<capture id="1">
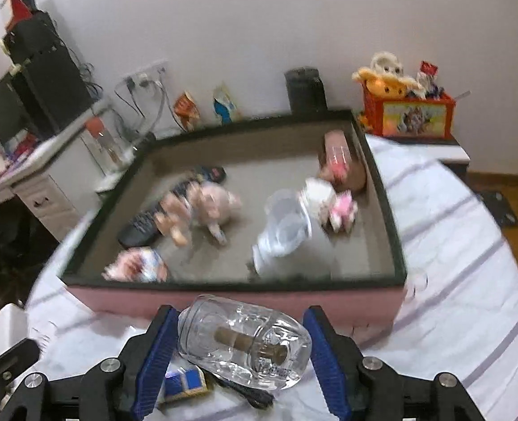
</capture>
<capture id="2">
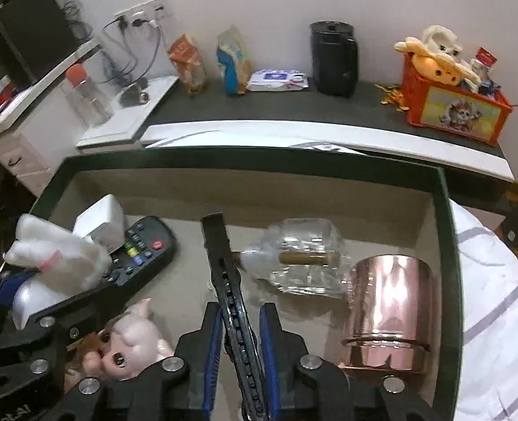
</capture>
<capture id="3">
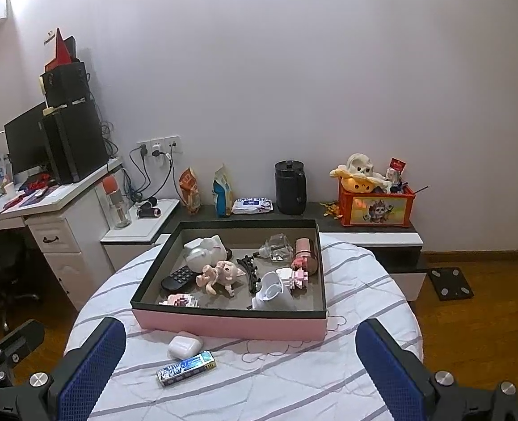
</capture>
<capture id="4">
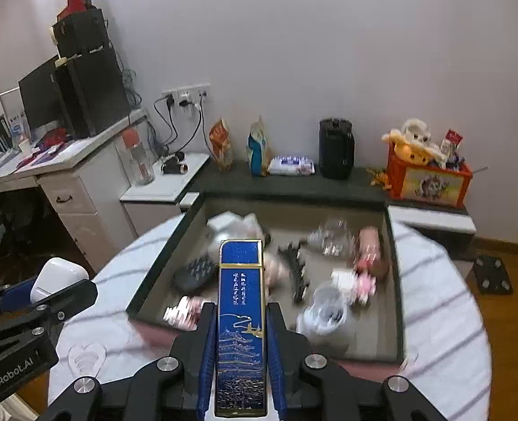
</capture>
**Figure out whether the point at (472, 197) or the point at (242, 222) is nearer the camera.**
point at (242, 222)

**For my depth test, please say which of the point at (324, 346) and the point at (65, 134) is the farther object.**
point at (65, 134)

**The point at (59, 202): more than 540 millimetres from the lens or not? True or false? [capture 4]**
true

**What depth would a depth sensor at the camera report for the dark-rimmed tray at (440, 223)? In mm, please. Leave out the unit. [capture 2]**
120

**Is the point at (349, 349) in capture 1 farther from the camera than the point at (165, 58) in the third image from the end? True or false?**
false

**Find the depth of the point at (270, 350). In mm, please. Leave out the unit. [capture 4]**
87

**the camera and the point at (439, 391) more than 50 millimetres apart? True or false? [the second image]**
true

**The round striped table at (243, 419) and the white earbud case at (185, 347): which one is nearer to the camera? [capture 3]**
round striped table

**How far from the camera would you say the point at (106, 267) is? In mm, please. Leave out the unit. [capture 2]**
120

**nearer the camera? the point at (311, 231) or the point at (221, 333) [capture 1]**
point at (221, 333)

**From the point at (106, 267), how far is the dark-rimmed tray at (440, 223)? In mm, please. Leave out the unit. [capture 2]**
171

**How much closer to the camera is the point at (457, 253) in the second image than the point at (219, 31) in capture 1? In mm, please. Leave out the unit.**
818

